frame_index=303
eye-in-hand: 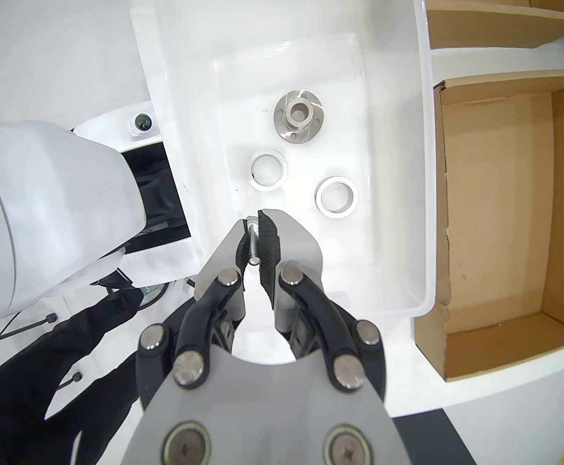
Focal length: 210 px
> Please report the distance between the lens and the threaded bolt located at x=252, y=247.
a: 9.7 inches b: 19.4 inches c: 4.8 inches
c: 4.8 inches
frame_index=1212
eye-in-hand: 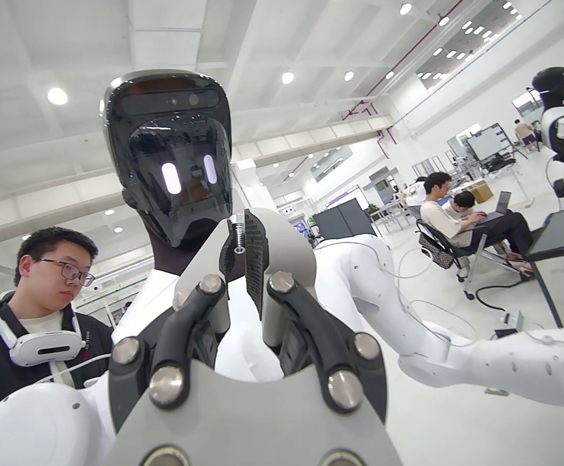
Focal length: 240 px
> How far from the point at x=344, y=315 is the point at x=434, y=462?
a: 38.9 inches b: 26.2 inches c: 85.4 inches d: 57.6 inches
d: 57.6 inches
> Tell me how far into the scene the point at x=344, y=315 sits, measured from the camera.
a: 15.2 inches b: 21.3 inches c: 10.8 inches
c: 10.8 inches
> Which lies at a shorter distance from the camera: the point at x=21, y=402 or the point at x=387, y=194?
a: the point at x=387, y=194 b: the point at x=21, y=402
b: the point at x=21, y=402
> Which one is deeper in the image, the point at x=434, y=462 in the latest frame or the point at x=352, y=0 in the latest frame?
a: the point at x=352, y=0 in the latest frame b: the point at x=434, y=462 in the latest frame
a: the point at x=352, y=0 in the latest frame
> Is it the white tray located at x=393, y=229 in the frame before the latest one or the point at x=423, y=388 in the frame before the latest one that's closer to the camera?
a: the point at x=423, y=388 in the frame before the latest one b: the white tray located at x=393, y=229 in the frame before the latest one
b: the white tray located at x=393, y=229 in the frame before the latest one
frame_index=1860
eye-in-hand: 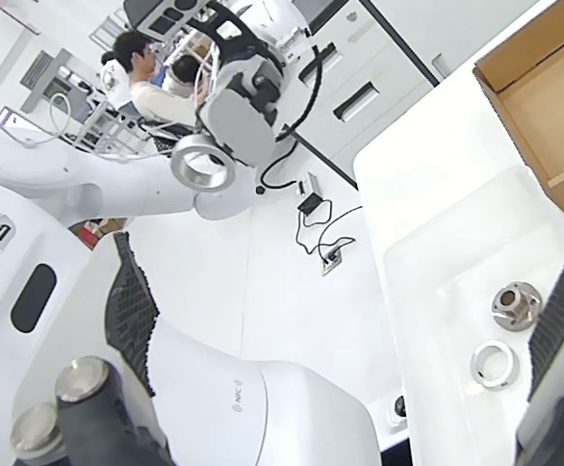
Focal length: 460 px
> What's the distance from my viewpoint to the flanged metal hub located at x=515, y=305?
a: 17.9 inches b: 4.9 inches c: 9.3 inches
a: 17.9 inches
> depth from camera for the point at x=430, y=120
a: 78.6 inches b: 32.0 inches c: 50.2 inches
b: 32.0 inches
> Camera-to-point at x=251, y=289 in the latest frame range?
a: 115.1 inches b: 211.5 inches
a: 115.1 inches
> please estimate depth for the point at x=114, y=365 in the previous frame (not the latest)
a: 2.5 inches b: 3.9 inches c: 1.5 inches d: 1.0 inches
a: 2.5 inches
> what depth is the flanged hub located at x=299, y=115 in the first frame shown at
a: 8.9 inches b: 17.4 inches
a: 8.9 inches
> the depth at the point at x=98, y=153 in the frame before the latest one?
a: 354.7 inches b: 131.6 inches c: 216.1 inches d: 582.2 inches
b: 131.6 inches
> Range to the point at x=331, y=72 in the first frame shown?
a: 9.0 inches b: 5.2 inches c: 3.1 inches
a: 9.0 inches
